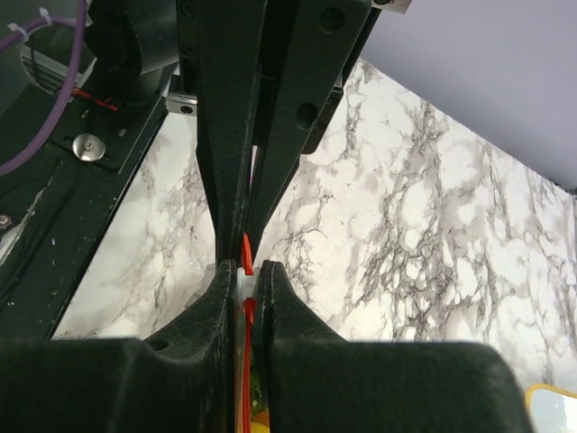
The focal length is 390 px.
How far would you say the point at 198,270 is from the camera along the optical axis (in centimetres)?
39.2

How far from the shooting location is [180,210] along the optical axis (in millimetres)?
402

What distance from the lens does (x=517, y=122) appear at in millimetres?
687

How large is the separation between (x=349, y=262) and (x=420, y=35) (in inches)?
14.46

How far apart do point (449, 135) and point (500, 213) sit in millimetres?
149

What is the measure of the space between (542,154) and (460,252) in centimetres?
32.8

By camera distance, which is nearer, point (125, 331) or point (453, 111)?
point (125, 331)

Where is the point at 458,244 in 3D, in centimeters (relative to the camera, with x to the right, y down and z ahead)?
(24.4, 4.0, 57.0)

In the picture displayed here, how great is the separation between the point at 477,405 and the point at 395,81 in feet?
2.126

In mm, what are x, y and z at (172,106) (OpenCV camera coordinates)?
(-55, -52, 184)

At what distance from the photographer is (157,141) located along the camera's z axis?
1.357 feet

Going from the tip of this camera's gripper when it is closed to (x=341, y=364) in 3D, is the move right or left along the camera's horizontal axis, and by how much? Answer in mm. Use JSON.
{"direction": "right", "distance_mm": 17}

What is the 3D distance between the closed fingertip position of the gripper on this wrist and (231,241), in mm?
14

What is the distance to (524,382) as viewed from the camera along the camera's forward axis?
54.3 centimetres

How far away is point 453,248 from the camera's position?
1.841 ft

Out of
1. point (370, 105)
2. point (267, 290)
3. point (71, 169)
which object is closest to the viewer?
point (267, 290)

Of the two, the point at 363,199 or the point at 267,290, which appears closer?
the point at 267,290

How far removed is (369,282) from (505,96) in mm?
412

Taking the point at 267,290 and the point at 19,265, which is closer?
the point at 267,290

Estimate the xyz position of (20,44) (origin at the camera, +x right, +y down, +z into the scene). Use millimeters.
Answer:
(-267, -171, 376)

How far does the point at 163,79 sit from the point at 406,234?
0.357 meters

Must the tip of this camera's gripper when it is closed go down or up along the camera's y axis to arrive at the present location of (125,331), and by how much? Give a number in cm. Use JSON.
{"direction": "down", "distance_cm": 8.4}

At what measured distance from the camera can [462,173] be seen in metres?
0.621

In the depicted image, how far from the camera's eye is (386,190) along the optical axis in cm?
53.8

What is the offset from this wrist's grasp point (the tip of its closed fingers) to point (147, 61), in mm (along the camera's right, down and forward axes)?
(-102, -145, 163)

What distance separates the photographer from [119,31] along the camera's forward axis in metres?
0.296

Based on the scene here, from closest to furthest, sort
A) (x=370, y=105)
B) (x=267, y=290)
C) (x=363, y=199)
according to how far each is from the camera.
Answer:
(x=267, y=290) → (x=363, y=199) → (x=370, y=105)
